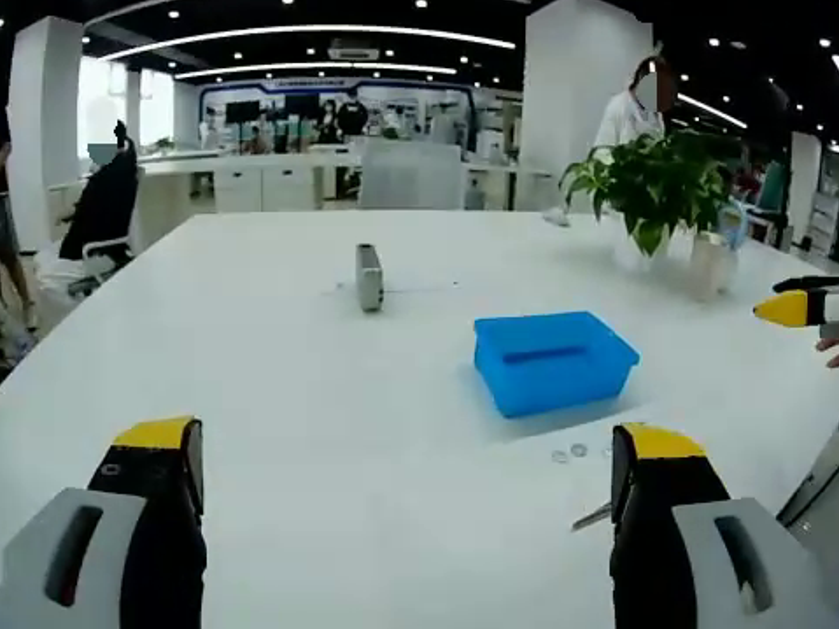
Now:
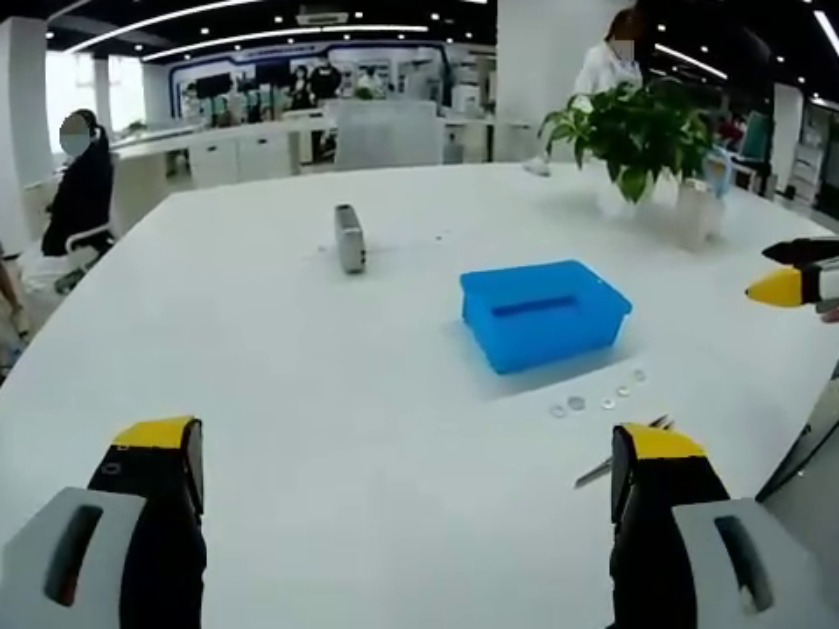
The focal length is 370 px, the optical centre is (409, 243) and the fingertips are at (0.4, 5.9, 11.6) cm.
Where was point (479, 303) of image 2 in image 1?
[490, 349]
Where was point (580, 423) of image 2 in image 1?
[582, 468]
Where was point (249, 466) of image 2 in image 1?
[255, 480]
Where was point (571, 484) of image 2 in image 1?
[570, 526]
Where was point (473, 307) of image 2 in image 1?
[485, 352]
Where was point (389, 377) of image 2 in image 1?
[399, 413]
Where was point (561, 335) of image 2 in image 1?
[569, 383]
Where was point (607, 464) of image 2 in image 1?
[605, 508]
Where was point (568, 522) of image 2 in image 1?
[567, 560]
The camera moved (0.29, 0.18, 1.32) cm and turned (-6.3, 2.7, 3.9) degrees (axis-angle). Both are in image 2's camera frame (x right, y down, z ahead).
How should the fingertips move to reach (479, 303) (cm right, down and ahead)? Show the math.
Same point in image 1: (490, 349)
Lens distortion: small
Without the rotation = (490, 349) rotated by (6.3, -2.7, -3.9) degrees = (476, 300)
Disparity in x = 476 − 479 = -3 px, too small to triangulate
Depth ≈ 35.9 cm
Right of the camera = (x − centre x) × depth ÷ focal length = (479 − 409) × 35.9 ÷ 370 = 6.8 cm
Down from the camera = (y − centre y) × depth ÷ focal length = (303 − 243) × 35.9 ÷ 370 = 5.8 cm
From the fingertips = (right, down, depth) − fingertips = (6.8, 5.8, 35.9) − (0.4, 5.9, 11.6) = (6.4, -0.1, 24.3) cm
Would the fingertips close on that exact spot? no
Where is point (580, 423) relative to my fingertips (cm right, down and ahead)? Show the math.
Same point in image 1: (582, 468)
Lens distortion: too large to triangulate
Depth ≈ 27.3 cm
Right of the camera ≈ 15.0 cm
Down from the camera ≈ 15.7 cm
From the fingertips = (right, down, depth) − fingertips = (15.0, 15.7, 27.3) − (0.4, 5.9, 11.6) = (14.6, 9.8, 15.7) cm
Would the fingertips close on that exact spot? no
